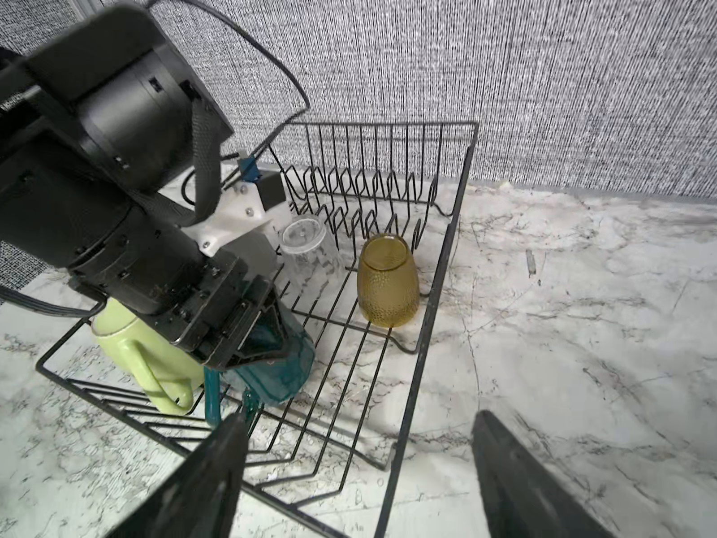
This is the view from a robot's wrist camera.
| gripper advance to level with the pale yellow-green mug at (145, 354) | 14.8 centimetres |
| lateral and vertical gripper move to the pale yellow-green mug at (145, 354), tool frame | 19.8 centimetres left and 10.8 centimetres down |
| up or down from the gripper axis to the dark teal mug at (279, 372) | Down |
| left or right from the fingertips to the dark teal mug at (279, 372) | Left |
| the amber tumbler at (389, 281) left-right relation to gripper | Right |
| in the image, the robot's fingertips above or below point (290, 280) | Below |
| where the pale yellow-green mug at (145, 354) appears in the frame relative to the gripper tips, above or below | Above |
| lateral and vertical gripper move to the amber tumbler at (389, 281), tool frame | 2.8 centimetres right and 6.4 centimetres down |
